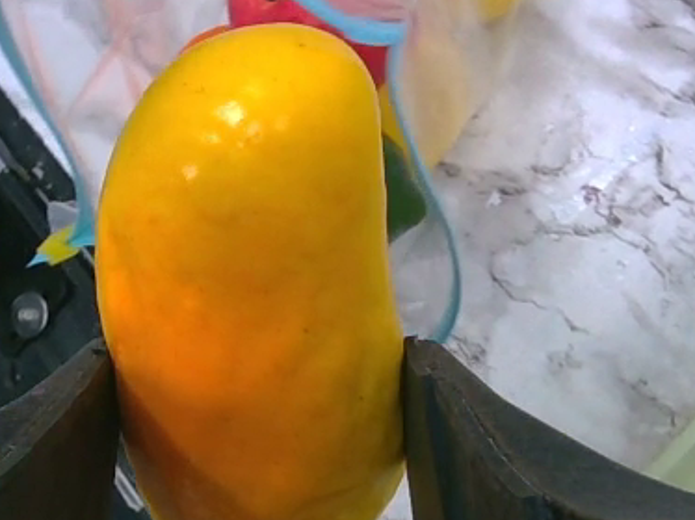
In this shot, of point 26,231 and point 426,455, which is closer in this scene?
point 426,455

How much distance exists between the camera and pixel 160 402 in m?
0.122

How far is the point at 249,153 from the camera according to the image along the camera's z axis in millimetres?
108

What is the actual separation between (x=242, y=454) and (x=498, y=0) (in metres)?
0.271

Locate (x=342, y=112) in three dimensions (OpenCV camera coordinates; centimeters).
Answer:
(-0.1, -2.3, 11.4)

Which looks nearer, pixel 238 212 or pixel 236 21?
pixel 238 212

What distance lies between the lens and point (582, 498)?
70 mm

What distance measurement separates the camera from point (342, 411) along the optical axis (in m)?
0.124

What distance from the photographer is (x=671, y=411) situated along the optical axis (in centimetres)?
34.0

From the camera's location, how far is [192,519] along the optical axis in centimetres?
13.2

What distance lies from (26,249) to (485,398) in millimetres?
437

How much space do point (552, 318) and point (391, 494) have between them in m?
0.236

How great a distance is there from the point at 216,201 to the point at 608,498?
0.219 ft

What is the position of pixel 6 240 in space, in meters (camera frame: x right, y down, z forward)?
(-0.232, -0.013, 0.481)

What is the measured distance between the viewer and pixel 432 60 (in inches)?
12.42

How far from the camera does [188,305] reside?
0.375 ft

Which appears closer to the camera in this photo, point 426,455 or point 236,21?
point 426,455

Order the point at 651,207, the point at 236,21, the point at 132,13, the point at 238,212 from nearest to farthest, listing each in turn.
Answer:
the point at 238,212 → the point at 236,21 → the point at 651,207 → the point at 132,13

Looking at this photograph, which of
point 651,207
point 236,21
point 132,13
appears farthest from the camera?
point 132,13

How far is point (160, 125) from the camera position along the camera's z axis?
111mm

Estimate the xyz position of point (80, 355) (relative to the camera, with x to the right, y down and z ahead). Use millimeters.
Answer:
(-47, 17, 124)

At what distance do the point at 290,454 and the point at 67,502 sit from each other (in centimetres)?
3.9

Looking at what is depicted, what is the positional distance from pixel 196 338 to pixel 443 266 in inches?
10.89
